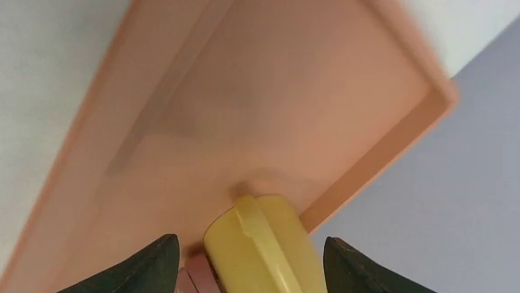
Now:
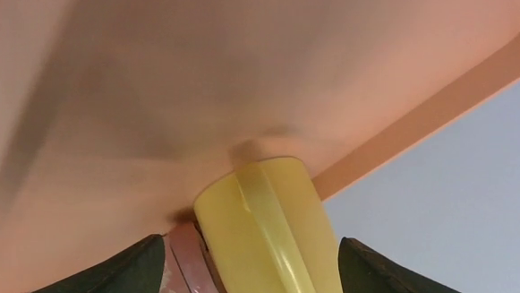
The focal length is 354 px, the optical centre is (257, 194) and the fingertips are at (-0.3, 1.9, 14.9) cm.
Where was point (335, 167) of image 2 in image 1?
[314, 204]
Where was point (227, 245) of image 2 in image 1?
[232, 264]
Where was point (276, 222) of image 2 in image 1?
[268, 239]
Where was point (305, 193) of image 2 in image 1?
[291, 223]
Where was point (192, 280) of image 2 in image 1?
out of view
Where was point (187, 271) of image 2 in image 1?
out of view
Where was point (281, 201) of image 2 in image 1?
[272, 228]
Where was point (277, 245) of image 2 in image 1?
[270, 256]
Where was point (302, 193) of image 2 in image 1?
[288, 223]
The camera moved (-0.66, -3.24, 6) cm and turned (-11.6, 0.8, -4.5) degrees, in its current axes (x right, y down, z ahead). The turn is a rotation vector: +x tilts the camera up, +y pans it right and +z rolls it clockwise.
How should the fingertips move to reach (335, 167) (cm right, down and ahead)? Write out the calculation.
Same point in image 1: (314, 204)
Lens distortion: small
With the camera's turn undone = (314, 204) rotated by (11.6, -0.8, 4.5) degrees = (312, 136)
Parallax in y = 136 - 167 = -31 px
Pixels from centre = 136 - 194 = -58 px
Depth = (focal length * move down - pixels from centre * move ahead) / parallax = (354 * (-3.24) - (-58) * 6) / (-31) = (-1146.96 - (-348)) / (-31) = -798.96 / (-31) = 25.8 cm
Right of the camera = (x - centre x) * depth / focal length = (335 - 257) * 25.8 / 354 = 5.7 cm
Down from the camera = (y - centre y) * depth / focal length = (167 - 194) * 25.8 / 354 = -2.0 cm
Offset = (right, down, depth) - fingertips = (5.7, -2.0, 25.8) - (-0.3, 1.9, 14.9) = (6.0, -3.9, 10.9) cm
Between the fingers? no
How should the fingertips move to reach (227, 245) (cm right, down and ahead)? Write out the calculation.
Same point in image 1: (232, 264)
Lens distortion: small
With the camera's turn undone = (232, 264) rotated by (11.6, -0.8, 4.5) degrees = (225, 189)
Parallax in y = 189 - 245 = -56 px
Pixels from centre = 189 - 194 = -5 px
Depth = (focal length * move down - pixels from centre * move ahead) / parallax = (354 * (-3.24) - (-5) * 6) / (-56) = (-1146.96 - (-30)) / (-56) = -1116.96 / (-56) = 19.9 cm
Right of the camera = (x - centre x) * depth / focal length = (227 - 257) * 19.9 / 354 = -1.7 cm
Down from the camera = (y - centre y) * depth / focal length = (245 - 194) * 19.9 / 354 = 2.9 cm
Offset = (right, down, depth) - fingertips = (-1.7, 2.9, 19.9) - (-0.3, 1.9, 14.9) = (-1.4, 1.0, 5.0) cm
Between the fingers? no
